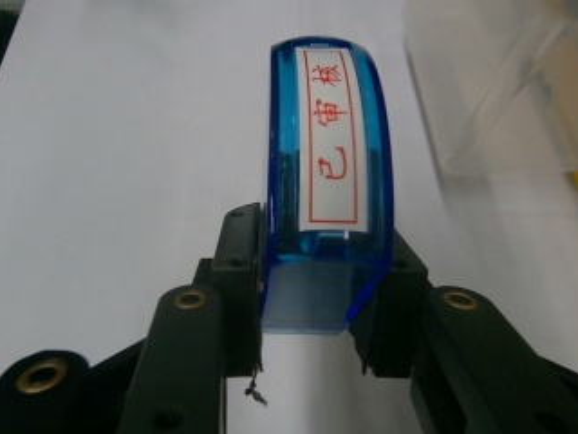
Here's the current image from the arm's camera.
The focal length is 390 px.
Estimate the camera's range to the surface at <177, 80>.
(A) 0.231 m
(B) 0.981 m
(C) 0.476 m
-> A
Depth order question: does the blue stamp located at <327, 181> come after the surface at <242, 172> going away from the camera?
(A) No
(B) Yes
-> A
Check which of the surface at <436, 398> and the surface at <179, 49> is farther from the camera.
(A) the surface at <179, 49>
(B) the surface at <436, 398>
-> A
